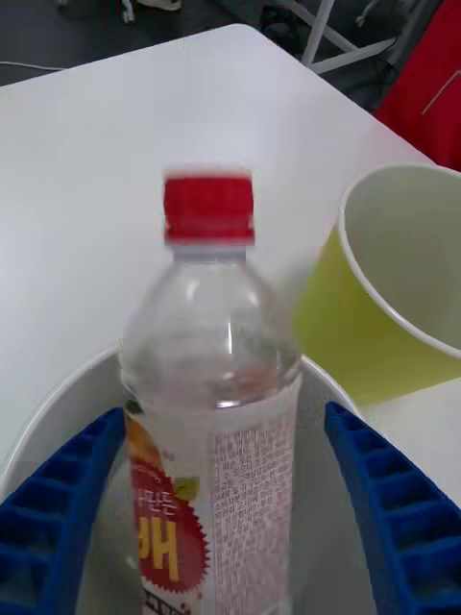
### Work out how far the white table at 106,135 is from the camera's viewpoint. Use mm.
631 millimetres

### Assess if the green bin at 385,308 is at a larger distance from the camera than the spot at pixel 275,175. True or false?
false

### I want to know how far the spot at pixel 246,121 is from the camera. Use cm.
71 centimetres

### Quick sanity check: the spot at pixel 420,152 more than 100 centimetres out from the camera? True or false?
false

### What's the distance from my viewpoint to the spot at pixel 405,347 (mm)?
279 millimetres

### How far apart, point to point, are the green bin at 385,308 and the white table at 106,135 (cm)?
57 centimetres

